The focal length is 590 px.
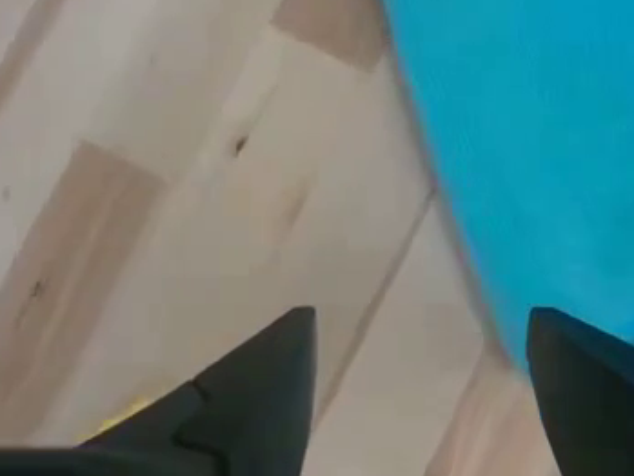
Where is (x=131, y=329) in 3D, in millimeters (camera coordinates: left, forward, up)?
(70, 232, -35)

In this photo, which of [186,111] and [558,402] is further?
[186,111]

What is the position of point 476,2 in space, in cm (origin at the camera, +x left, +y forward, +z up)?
(-6.5, 23.2, 9.5)

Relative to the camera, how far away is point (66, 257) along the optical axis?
235mm

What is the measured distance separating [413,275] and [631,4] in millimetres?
143

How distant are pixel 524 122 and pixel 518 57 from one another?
0.027m

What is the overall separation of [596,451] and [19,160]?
229mm

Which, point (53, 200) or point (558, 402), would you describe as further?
point (53, 200)

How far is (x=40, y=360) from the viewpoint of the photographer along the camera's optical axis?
233 millimetres

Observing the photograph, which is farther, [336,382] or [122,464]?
[336,382]

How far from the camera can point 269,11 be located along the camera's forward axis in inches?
9.33

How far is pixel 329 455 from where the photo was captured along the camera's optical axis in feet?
0.737

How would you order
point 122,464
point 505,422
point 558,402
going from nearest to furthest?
point 122,464 < point 558,402 < point 505,422

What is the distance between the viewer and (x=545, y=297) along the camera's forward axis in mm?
222

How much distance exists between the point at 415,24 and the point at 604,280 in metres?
0.126

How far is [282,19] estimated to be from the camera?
23.7cm

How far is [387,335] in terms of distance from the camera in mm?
227

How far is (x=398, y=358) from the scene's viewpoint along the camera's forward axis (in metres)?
0.226

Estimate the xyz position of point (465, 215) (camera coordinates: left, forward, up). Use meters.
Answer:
(-0.059, 0.227, 0.009)

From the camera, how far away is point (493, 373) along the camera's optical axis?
0.223m

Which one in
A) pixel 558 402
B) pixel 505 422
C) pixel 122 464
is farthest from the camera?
pixel 505 422

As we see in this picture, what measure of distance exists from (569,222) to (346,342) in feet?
0.324

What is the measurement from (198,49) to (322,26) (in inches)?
1.97
